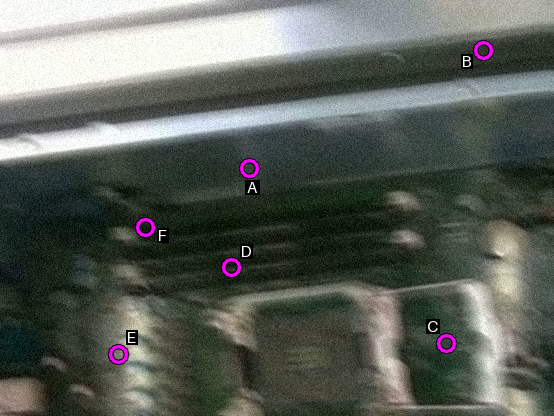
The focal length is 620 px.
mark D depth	33.6 cm
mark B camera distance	19.8 cm
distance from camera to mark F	33.8 cm
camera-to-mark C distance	32.7 cm
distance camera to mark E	32.9 cm
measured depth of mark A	29.1 cm
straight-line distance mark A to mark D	6.9 cm
